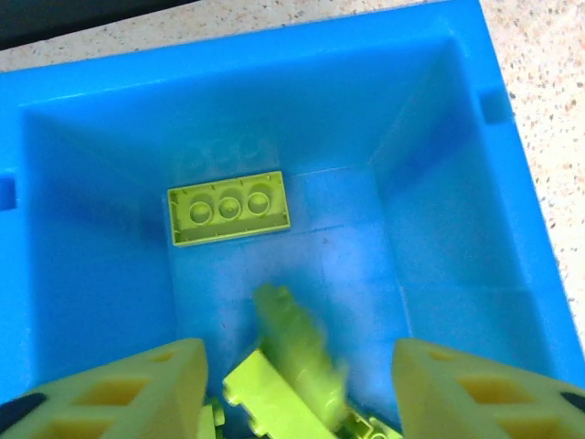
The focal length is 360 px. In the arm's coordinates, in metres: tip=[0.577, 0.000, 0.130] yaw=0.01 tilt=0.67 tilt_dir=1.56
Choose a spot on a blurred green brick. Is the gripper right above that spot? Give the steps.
Blurred green brick: at (297, 343)
Going straight down, the gripper lands at: (296, 333)
Gap right in the picture ≈ 0.000 m
Gap up in the picture ≈ -0.004 m
Picture right, in the arm's axes = (cos(yaw), sin(yaw)) = (cos(0.01), sin(0.01)) = (1.000, 0.010)
Picture up, in the arm's axes = (-sin(yaw), cos(yaw)) = (-0.010, 1.000)
Move = gap right × picture right + gap up × picture up = 0.000 × (1.000, 0.010) + (-0.004) × (-0.010, 1.000) = (0.000, -0.004) m
Goal = tip + move = (0.577, 0.000) + (0.000, -0.004) = (0.577, -0.004) m
Length of the move = √(0.000² + (-0.004)²) = 0.004 m
Lined up (within 0.02 m)? 0.004 < 0.02, so yes
